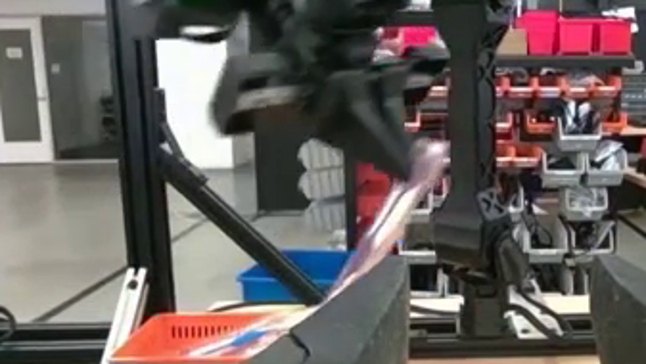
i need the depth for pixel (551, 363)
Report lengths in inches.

About 24.7 inches from the camera.

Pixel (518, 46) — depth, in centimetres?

Looks like 216.3 centimetres.

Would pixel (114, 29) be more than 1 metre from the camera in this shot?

No.

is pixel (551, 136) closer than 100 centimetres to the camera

No.

